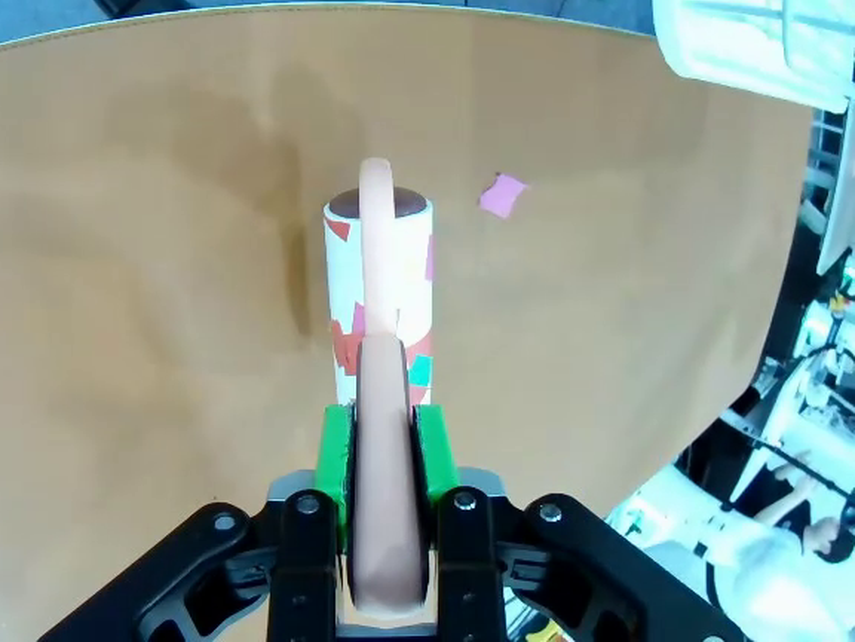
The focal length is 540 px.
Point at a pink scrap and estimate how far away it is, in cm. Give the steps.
Pixel: (502, 195)
Edge pixels: (491, 211), (511, 177)
Span in the image = √((511 - 491)² + (211 - 177)²) = 39 px
Real span ≈ 2.5 cm
Distance = focal length · real span / span in the image = 540 · 2.5 / 39 = 34.6 cm
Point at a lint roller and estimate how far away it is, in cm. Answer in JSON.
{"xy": [380, 278], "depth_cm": 16.8}
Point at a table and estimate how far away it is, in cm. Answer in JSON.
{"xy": [129, 300], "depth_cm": 22.5}
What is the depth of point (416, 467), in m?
0.121
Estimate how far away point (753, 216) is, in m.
0.592
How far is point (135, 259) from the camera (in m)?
0.220
